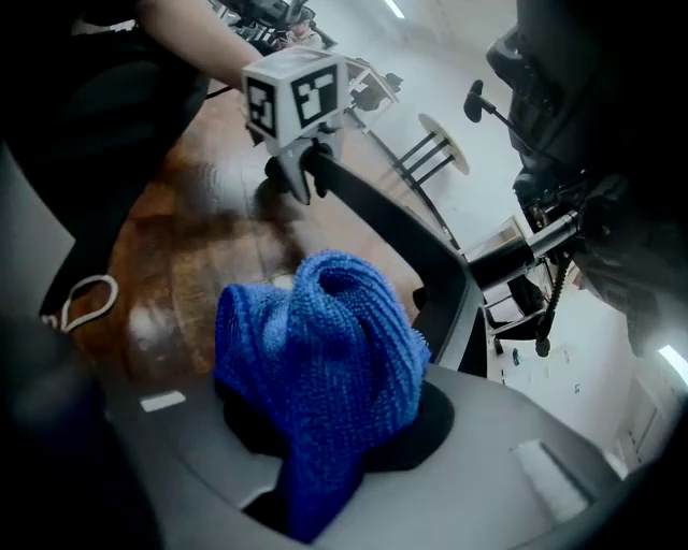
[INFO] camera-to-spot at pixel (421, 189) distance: 2204mm.
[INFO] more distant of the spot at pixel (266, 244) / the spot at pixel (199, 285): The spot at pixel (266, 244).
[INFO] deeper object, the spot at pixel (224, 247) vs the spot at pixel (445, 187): The spot at pixel (445, 187).
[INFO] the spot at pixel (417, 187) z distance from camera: 2167mm.
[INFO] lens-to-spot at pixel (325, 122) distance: 142mm.
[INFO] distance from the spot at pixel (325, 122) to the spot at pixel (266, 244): 166mm.
